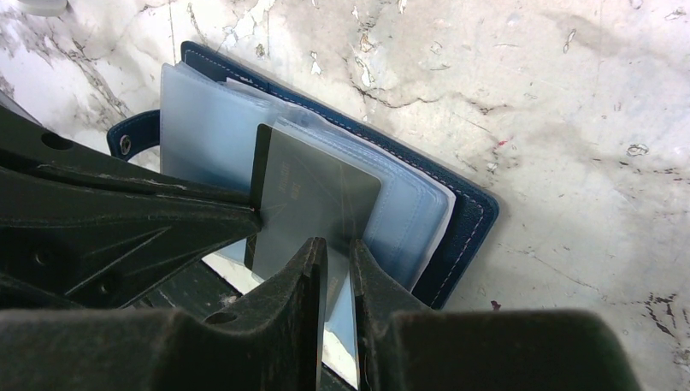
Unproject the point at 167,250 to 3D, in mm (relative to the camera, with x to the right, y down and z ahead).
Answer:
(-78, 24, 163)

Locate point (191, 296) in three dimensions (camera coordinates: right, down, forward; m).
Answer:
(-0.115, 0.075, 0.276)

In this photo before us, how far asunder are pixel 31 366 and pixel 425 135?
0.370 ft

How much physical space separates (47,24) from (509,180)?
338 millimetres

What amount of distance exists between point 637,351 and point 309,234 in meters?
0.118

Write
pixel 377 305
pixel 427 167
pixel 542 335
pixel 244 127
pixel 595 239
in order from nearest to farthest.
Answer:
pixel 542 335, pixel 377 305, pixel 595 239, pixel 427 167, pixel 244 127

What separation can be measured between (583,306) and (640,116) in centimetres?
5.8

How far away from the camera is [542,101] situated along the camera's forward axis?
100 millimetres

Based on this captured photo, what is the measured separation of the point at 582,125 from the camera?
9.6 cm

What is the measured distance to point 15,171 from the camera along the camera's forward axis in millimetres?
129

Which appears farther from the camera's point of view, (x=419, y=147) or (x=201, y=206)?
(x=201, y=206)

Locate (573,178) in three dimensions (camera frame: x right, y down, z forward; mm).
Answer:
(64, -5, 102)

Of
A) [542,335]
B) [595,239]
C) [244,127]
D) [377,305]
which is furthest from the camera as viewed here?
[244,127]

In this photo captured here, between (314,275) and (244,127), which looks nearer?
(314,275)

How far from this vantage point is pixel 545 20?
0.094 metres

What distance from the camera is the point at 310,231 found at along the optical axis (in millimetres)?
159

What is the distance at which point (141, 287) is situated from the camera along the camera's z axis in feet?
0.547

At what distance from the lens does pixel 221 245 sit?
0.172m

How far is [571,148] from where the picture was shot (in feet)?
0.327

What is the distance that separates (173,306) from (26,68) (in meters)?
0.252

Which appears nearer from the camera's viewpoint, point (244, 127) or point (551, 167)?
point (551, 167)

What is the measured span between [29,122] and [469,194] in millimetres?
160

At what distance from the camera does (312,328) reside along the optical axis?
0.332 ft
